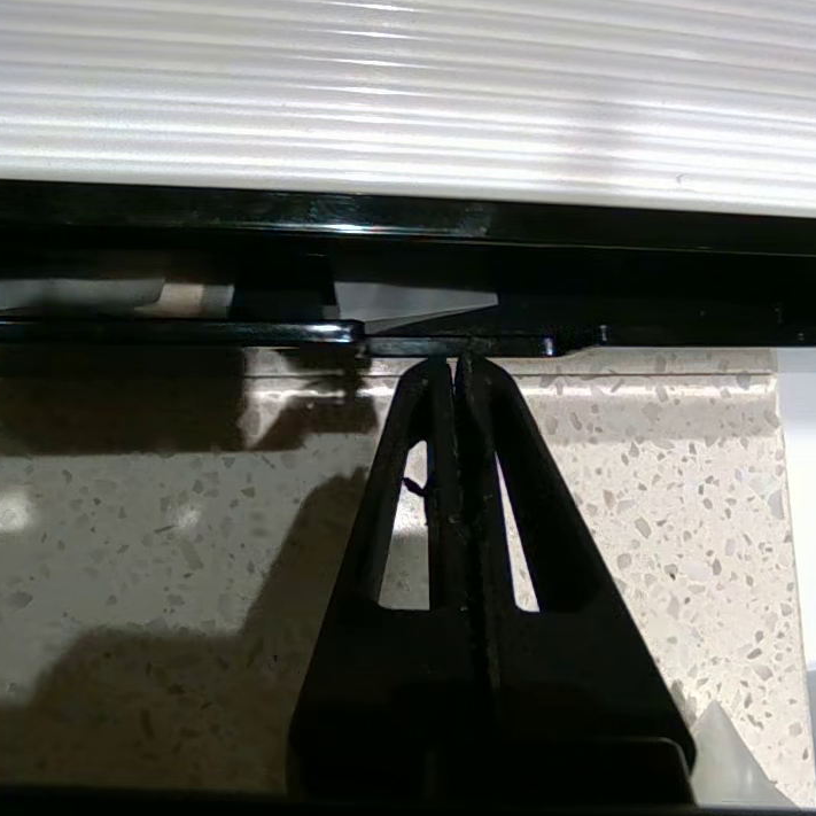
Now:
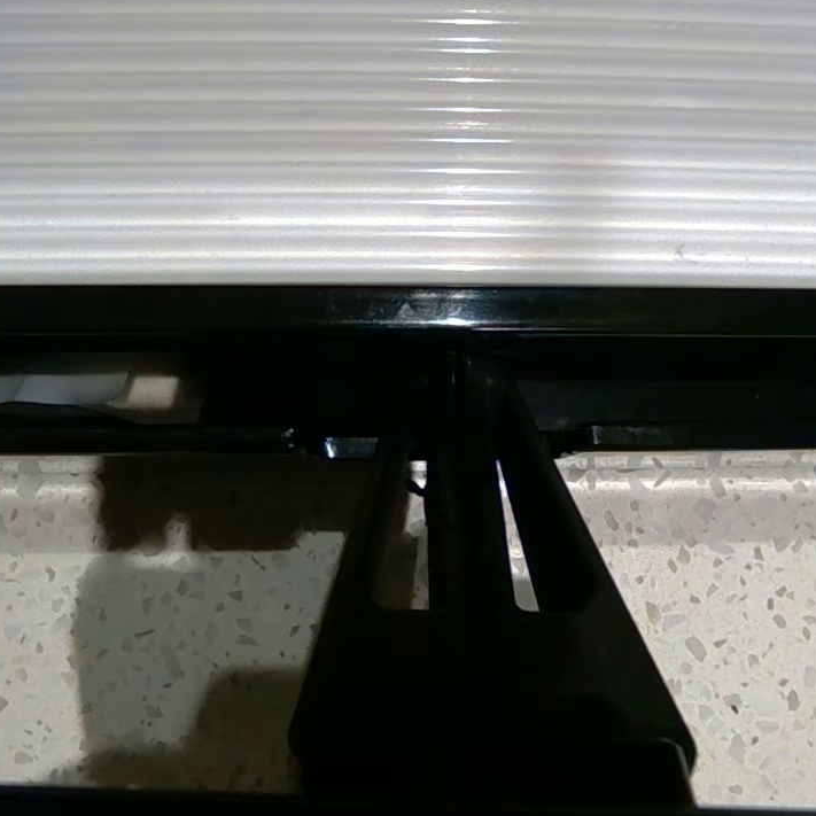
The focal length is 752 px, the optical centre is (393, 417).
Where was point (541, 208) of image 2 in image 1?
[571, 137]
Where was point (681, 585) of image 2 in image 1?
[631, 475]
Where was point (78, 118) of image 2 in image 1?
[157, 27]
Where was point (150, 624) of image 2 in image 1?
[169, 521]
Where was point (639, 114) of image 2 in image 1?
[650, 61]
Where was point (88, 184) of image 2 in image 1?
[172, 91]
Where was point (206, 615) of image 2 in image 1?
[221, 511]
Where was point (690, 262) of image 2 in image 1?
[687, 189]
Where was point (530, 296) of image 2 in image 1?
[565, 213]
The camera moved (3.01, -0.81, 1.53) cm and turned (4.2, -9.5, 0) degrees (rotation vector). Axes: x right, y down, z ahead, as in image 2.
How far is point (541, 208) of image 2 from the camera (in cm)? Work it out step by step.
Same point in image 1: (571, 137)
Lens distortion: small
Without the rotation = (571, 137) rotated by (-4.2, 9.5, 0) degrees = (703, 185)
Parallax in x = 703 - 541 = 162 px
Pixels from centre = 703 - 393 = 310 px
Depth = (focal length * move right - pixels from centre * move ahead) / parallax = (752 * 3.01 - 310 * 1.53) / 162 = (2263.52 - 474.3) / 162 = 1789.22 / 162 = 11.0 cm
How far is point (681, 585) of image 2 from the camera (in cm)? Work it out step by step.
Same point in image 1: (631, 475)
Lens distortion: small
Without the rotation = (631, 475) rotated by (-4.2, 9.5, 0) degrees = (780, 537)
Parallax in x = 780 - 681 = 99 px
Pixels from centre = 780 - 393 = 387 px
Depth = (focal length * move right - pixels from centre * move ahead) / parallax = (752 * 3.01 - 387 * 1.53) / 99 = (2263.52 - 592.11) / 99 = 1671.41 / 99 = 16.9 cm
